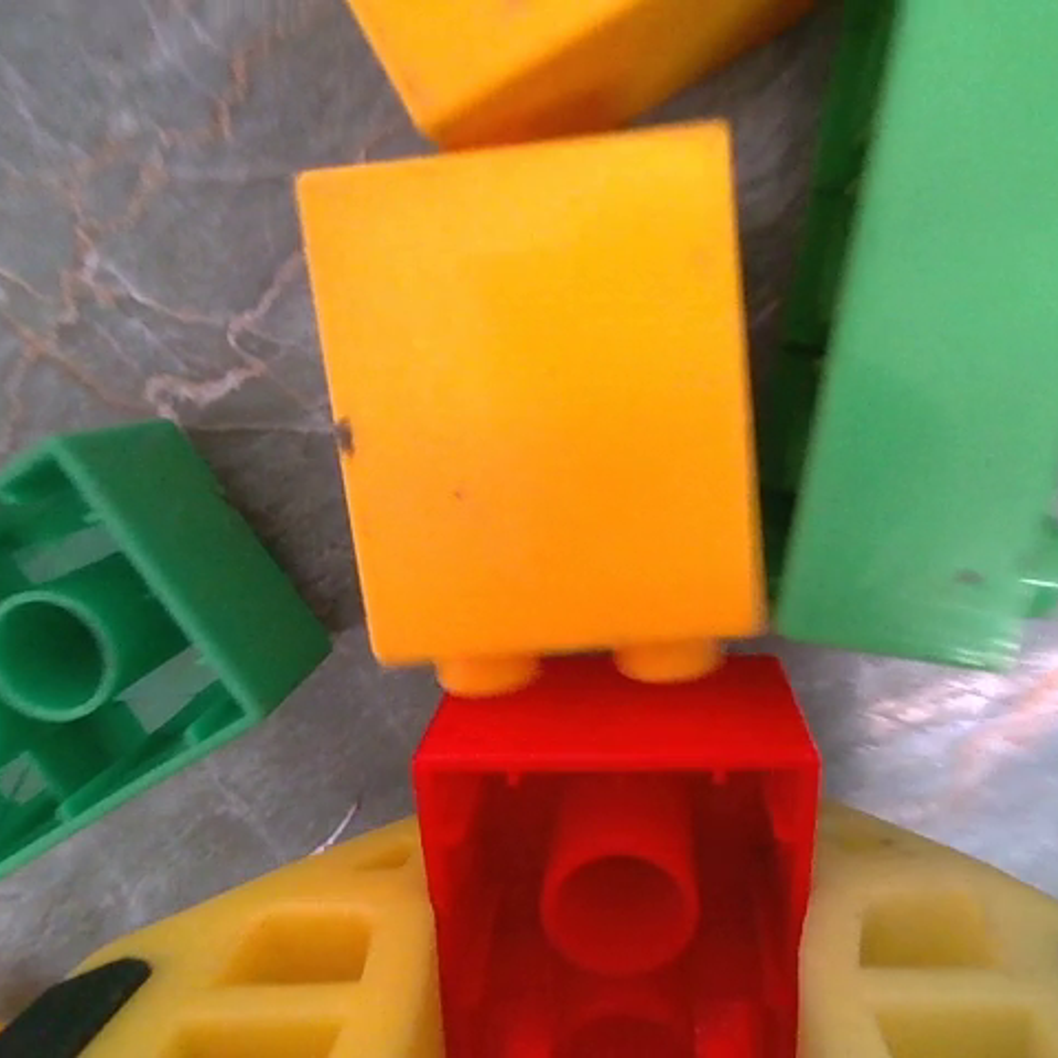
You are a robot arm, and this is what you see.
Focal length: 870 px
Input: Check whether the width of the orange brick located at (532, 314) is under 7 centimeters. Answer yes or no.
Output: yes
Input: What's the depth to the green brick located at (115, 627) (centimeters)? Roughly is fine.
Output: 8 centimeters
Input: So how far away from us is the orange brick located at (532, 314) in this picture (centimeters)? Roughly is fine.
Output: 6 centimeters
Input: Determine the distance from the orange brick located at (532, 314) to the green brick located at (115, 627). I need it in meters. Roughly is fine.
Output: 0.05 meters
